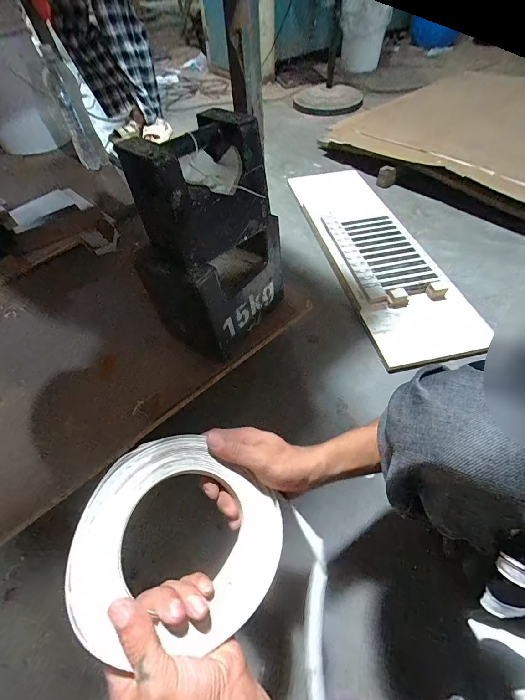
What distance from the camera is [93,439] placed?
501 mm

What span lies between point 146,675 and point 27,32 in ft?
5.25

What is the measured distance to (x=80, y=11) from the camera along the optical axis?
47.76 inches

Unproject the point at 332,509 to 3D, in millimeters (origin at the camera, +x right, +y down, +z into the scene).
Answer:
(130, 297, 549)

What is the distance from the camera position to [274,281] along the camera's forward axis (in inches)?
22.41

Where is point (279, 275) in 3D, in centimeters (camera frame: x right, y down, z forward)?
(3.3, -14.6, 57.8)

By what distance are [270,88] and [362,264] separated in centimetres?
210.9

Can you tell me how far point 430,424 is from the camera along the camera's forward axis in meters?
0.21

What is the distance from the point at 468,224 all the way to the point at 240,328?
3.605 ft

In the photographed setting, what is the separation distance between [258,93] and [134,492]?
23.95 inches

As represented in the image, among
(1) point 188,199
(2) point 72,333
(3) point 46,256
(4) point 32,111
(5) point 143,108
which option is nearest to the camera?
(1) point 188,199

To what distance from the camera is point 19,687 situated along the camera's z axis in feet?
1.42

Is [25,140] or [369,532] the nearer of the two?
[369,532]

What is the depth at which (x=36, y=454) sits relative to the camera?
48.1cm

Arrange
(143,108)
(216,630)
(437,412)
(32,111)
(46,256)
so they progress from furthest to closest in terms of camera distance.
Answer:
(143,108)
(32,111)
(46,256)
(216,630)
(437,412)

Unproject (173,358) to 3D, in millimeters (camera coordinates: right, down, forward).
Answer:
(-167, 16, 554)

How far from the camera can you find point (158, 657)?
8.33 inches

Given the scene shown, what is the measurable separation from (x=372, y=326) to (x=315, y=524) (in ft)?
1.63

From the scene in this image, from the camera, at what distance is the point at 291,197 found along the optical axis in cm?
122.0

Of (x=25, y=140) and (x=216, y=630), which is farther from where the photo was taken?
(x=25, y=140)

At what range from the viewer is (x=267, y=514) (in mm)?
309

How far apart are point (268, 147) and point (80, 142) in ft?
2.45

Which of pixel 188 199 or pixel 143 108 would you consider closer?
pixel 188 199
